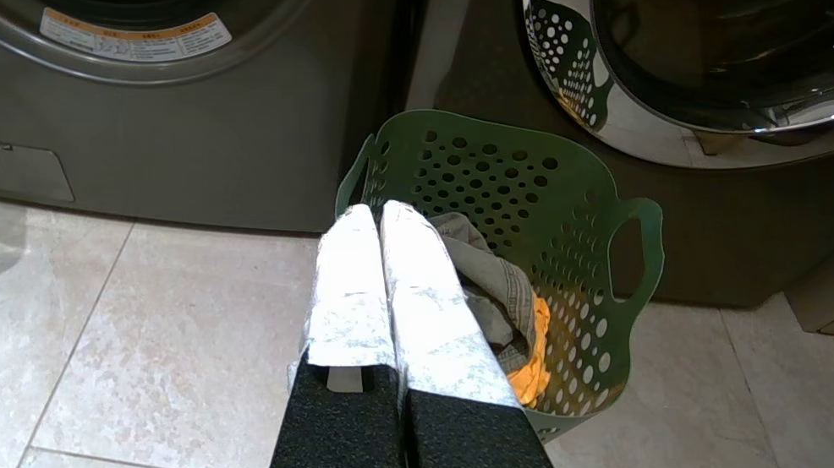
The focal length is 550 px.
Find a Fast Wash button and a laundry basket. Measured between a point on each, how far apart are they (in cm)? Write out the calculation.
Fast Wash button: pixel (193, 39), depth ~ 65.2 cm
Laundry basket: pixel (445, 161), depth ~ 73.0 cm
Difference in the image plane ~ 34.1 cm
Depth difference = 73.0 - 65.2 = 7.8 cm
Straight-line distance = sqrt(difference in the image plane**2 + depth difference**2) = sqrt(34.1**2 + 7.8**2) = 35.0 cm
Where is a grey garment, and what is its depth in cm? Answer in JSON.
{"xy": [497, 288], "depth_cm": 64.9}
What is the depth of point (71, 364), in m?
0.765
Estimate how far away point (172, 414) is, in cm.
73.1
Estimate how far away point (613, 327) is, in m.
0.534
